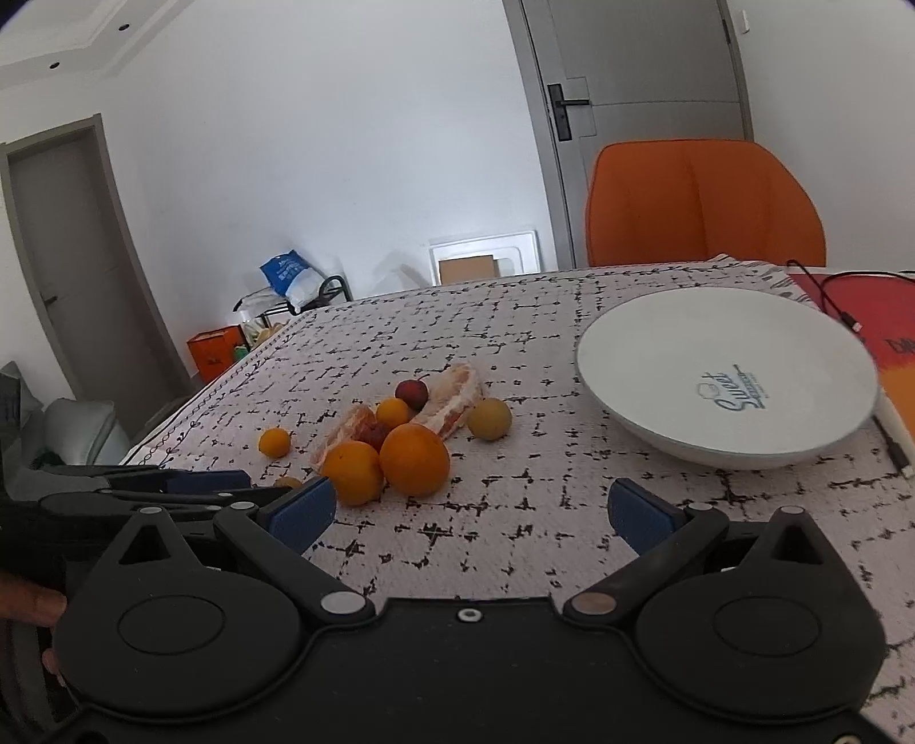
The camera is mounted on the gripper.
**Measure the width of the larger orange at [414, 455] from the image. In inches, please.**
1.6

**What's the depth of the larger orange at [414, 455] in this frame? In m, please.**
0.230

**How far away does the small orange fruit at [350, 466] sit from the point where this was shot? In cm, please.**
23.7

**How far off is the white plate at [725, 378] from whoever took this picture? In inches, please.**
10.3

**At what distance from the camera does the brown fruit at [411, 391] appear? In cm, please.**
31.5

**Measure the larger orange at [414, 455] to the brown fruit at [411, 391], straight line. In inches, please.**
3.6

